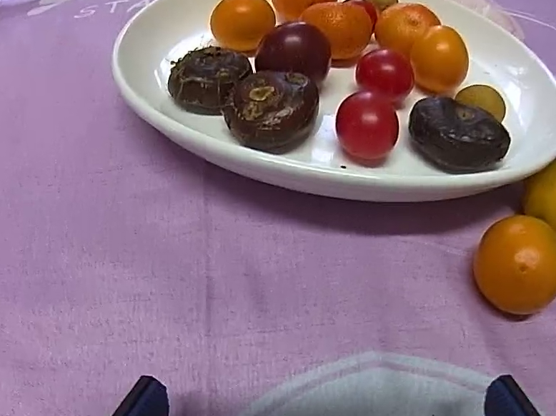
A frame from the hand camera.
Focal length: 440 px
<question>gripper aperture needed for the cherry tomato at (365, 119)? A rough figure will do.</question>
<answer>1 inch</answer>
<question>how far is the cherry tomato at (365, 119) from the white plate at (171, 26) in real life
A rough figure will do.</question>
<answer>6 inches</answer>
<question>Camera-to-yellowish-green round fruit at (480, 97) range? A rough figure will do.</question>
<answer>8 inches</answer>
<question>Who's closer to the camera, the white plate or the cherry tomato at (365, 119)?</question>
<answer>the cherry tomato</answer>
